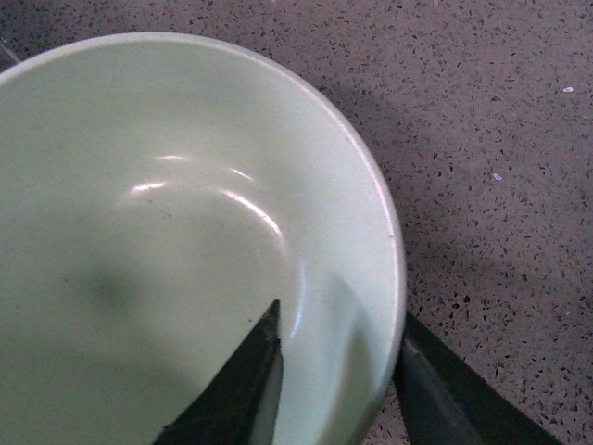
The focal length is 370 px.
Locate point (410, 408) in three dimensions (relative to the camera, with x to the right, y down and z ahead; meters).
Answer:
(0.026, 0.041, 0.082)

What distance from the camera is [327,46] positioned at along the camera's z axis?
0.169 meters

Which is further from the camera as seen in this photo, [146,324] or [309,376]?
[146,324]

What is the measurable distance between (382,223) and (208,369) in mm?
84

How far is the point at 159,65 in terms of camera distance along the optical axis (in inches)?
4.19

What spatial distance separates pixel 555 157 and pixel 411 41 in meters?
0.083

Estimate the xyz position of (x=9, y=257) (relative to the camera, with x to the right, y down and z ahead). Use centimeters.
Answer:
(-9.0, 0.9, 11.4)

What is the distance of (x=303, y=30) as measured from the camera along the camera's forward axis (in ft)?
0.560

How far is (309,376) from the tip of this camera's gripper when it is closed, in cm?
2.6

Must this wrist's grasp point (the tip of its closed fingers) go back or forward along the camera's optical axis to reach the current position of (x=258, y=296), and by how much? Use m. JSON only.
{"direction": "forward", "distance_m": 0.036}

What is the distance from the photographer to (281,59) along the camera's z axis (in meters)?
0.167

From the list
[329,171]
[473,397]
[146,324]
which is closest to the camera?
[473,397]

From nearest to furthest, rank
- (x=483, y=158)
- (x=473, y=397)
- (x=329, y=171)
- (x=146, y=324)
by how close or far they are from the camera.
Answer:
(x=473, y=397) < (x=329, y=171) < (x=146, y=324) < (x=483, y=158)

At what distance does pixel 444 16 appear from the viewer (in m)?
0.175

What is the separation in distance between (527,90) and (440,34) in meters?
0.047

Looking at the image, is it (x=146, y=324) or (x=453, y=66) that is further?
(x=453, y=66)

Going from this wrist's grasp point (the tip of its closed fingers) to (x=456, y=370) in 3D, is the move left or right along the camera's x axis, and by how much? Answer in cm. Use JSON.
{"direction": "right", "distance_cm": 2.4}

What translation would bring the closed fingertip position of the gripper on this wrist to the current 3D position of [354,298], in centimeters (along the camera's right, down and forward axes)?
(0.8, -0.2, 0.3)

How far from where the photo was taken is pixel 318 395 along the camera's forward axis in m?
0.104

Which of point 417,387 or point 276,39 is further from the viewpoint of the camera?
point 276,39

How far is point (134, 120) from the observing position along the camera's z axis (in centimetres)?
12.1

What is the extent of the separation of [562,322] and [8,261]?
0.651ft

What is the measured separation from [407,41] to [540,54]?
2.48 inches

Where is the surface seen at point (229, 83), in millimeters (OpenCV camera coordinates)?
(-20, -42, 108)

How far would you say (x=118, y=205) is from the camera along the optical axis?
13.5 cm

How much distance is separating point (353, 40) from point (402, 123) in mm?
47

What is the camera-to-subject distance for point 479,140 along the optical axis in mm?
161
